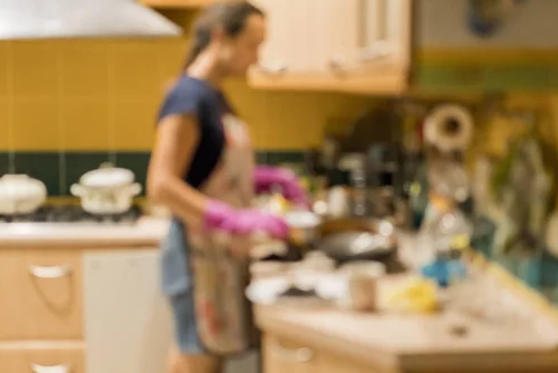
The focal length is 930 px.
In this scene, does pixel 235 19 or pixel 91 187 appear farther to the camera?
pixel 91 187

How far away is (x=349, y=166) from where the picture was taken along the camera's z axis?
3.24m

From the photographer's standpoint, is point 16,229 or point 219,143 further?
point 16,229

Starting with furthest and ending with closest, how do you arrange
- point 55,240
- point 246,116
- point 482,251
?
point 246,116 > point 55,240 > point 482,251

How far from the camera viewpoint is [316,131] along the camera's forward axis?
357 centimetres

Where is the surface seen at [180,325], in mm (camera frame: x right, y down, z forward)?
(-268, 377, 2526)

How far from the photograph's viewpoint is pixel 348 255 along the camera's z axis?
97.8 inches

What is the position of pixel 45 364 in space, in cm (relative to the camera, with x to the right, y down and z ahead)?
(-76, 58, 304)

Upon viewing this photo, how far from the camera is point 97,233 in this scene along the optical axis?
9.87 feet

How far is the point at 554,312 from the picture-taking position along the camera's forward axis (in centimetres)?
186

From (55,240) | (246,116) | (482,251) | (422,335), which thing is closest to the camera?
(422,335)

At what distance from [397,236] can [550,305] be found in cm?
106

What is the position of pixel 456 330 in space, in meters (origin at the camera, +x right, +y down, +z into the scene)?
(0.35, 0.29, 1.83)

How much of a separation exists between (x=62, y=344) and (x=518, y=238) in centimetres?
165

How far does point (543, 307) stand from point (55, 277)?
5.47 ft

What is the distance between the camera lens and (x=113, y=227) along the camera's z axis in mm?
3118

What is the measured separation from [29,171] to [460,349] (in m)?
2.23

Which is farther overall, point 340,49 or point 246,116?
point 246,116

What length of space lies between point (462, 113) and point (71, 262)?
135 centimetres

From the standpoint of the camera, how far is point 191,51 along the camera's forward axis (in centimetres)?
254

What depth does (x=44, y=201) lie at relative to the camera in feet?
11.4

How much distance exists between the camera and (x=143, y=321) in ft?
9.80

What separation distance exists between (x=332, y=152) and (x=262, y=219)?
46.0 inches
